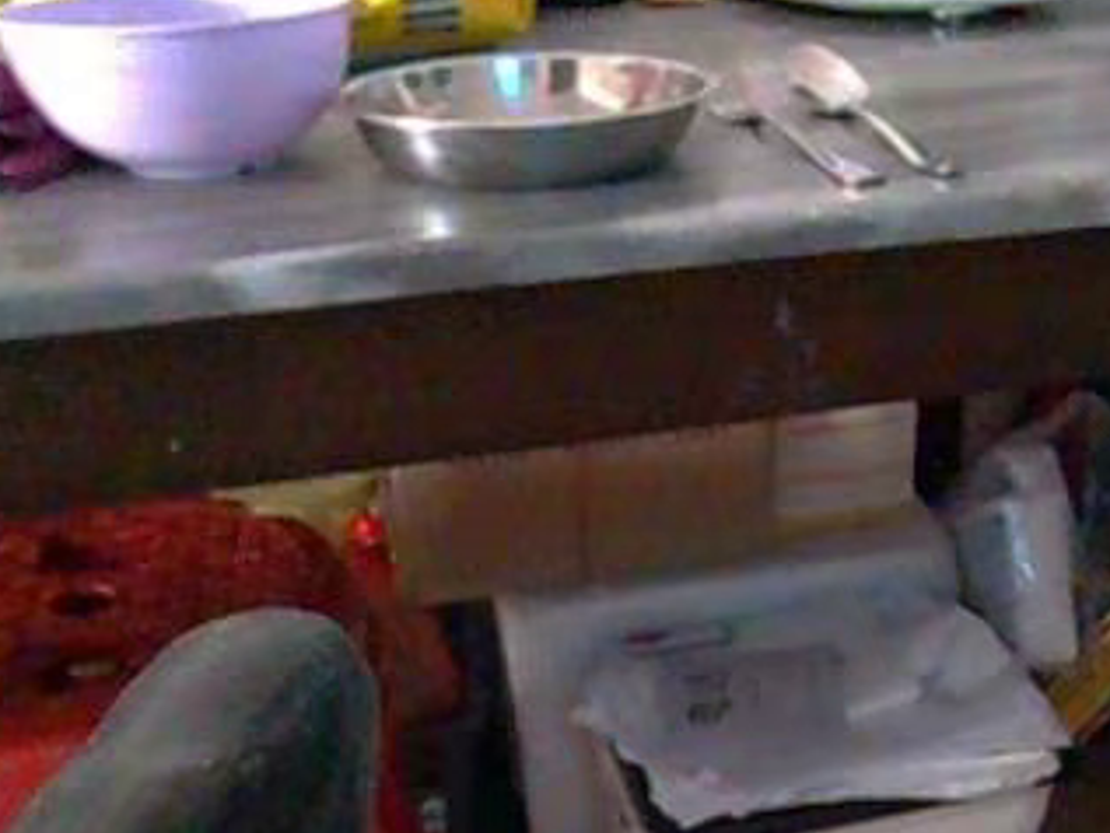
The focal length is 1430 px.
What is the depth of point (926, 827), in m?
1.025
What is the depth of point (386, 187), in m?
0.573
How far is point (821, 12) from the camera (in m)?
0.970
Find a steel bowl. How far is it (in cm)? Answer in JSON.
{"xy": [470, 131], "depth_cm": 53.6}
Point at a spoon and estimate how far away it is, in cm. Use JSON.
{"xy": [838, 92], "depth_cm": 67.5}
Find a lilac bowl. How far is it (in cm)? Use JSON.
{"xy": [176, 78], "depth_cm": 54.8}
